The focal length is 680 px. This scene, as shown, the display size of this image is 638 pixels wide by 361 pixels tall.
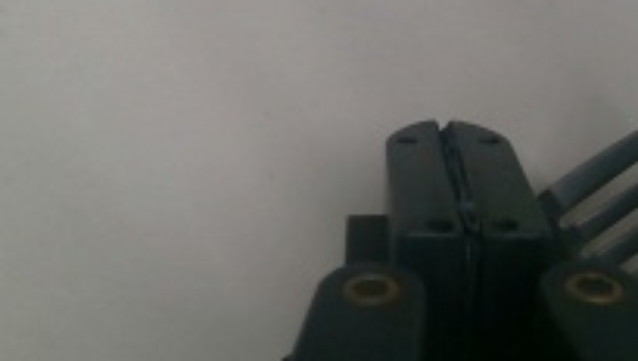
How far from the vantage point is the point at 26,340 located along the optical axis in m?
0.115

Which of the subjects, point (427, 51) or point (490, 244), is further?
point (427, 51)

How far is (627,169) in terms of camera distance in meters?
0.113

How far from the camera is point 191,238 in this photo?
0.380 ft

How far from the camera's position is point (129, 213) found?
11.7 cm

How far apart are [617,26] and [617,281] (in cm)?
6.5

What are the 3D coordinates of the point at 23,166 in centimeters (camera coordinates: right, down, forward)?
(-4.9, -0.3, 11.8)

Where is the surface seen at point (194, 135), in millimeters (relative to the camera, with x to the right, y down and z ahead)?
(-21, -8, 118)

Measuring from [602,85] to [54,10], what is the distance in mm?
97

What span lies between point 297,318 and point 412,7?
57 millimetres

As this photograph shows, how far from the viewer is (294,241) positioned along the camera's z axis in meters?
0.115

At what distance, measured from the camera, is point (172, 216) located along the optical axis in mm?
116

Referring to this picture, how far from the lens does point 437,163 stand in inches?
3.45

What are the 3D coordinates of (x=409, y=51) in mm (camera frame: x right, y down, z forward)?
(16, -23, 117)

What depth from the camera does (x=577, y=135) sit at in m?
0.114

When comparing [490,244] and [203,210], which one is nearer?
[490,244]

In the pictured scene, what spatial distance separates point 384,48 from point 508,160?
1.54 inches

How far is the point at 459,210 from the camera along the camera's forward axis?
0.258 ft

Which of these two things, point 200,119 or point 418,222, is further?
point 200,119

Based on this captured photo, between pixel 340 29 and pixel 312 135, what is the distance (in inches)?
0.77
